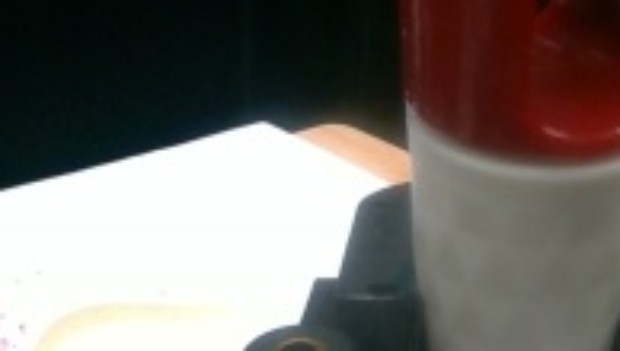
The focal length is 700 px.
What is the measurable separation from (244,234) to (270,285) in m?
0.068

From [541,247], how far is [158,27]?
1369 millimetres

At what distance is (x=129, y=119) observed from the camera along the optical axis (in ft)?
4.591

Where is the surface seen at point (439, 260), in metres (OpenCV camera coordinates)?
(0.013, 0.009, 0.069)

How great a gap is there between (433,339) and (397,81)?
1581 mm

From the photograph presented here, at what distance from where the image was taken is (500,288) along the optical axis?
0.066 meters

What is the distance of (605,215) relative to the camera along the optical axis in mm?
60

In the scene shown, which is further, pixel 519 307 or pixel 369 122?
pixel 369 122

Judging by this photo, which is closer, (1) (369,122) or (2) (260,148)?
(2) (260,148)

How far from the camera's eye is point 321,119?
5.501 ft

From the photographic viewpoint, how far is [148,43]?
4.489 feet

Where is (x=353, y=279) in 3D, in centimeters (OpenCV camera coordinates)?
(0.5, 1.2, 8.0)

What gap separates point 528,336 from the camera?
0.068m

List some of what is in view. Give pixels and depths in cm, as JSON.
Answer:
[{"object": "brush handle", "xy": [532, 320], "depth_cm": 6.7}, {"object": "dustpan", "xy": [65, 327], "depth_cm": 41.3}]

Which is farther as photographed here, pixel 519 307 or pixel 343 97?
pixel 343 97

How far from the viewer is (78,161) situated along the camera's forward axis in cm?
135.7

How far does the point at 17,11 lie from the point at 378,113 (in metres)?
0.767

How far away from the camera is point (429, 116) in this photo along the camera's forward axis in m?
0.060
